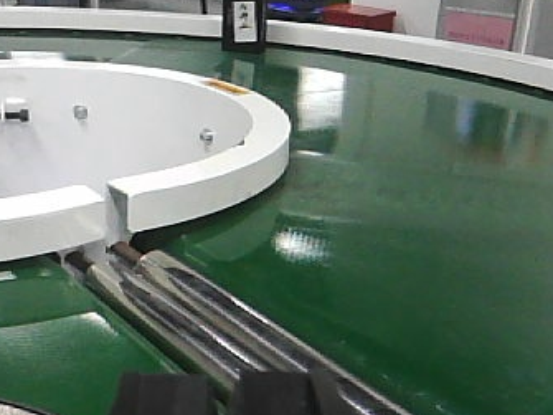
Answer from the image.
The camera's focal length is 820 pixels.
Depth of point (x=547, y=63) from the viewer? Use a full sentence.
Point (x=547, y=63) lies at roughly 125.4 centimeters from the camera.
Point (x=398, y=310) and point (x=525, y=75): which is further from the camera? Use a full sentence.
Of point (x=398, y=310) and point (x=525, y=75), the one farther from the camera is point (x=525, y=75).
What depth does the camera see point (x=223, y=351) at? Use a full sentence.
In this image, the depth of point (x=223, y=351) is roughly 48.7 centimeters.
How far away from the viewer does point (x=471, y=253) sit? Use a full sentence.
Point (x=471, y=253) has a depth from the camera of 64.9 centimeters.
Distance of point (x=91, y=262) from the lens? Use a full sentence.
The camera's distance to point (x=91, y=262) comes out to 59.0 centimeters.
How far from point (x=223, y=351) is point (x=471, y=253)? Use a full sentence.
In the real scene, point (x=471, y=253) and point (x=223, y=351) are separated by 24.9 centimeters, point to point.
